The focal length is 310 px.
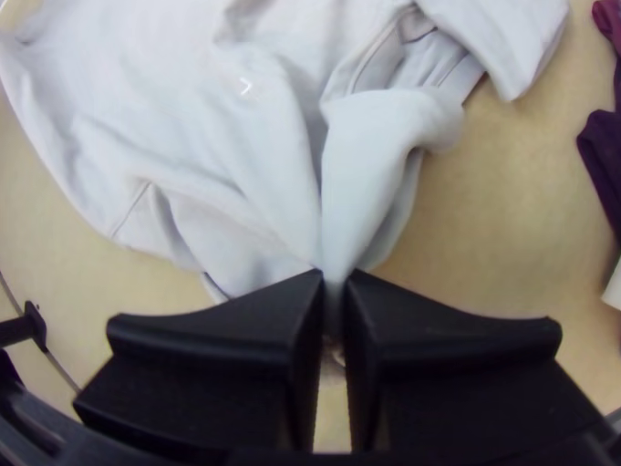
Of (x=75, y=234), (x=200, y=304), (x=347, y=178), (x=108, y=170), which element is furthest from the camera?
(x=75, y=234)

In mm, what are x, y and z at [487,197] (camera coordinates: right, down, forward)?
(109, -20, 172)

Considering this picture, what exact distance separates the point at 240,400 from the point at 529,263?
0.20 meters

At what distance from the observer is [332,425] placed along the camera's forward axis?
199 millimetres

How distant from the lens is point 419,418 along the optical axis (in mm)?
33

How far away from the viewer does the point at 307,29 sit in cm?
16.2

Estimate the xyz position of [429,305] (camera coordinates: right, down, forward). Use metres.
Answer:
(0.024, 0.015, 0.060)

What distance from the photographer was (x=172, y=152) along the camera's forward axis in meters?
0.17

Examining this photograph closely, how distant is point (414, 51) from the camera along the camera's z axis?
0.501 feet

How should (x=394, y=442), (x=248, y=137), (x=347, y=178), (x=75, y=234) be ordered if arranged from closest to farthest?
(x=394, y=442)
(x=347, y=178)
(x=248, y=137)
(x=75, y=234)

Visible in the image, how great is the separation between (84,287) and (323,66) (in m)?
0.27

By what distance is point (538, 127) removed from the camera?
6.32 inches

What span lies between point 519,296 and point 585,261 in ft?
0.21

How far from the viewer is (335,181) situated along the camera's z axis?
11.3 centimetres

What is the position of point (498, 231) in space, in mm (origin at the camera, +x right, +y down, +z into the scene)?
(117, 2, 172)

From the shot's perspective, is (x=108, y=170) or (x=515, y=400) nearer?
(x=515, y=400)

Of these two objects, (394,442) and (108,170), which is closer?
(394,442)

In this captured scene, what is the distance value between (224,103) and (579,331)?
29.2cm

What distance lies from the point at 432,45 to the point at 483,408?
0.18m

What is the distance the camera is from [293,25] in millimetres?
165

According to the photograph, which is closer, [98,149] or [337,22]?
[337,22]

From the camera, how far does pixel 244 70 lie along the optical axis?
0.15 m

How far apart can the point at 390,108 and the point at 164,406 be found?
0.12 m
